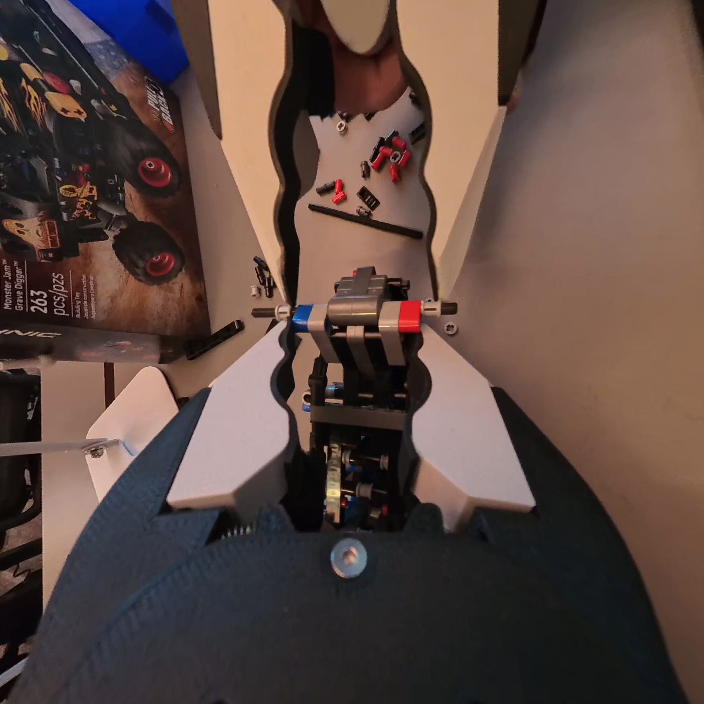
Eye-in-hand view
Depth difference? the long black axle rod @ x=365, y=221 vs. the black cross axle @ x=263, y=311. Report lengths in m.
0.064

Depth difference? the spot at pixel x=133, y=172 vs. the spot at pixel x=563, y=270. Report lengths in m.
0.078

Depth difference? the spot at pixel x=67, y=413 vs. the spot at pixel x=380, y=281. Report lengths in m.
0.243

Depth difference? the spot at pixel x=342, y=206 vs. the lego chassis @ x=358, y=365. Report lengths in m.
0.077

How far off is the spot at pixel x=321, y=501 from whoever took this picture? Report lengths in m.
0.153

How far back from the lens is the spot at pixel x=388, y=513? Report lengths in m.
0.145

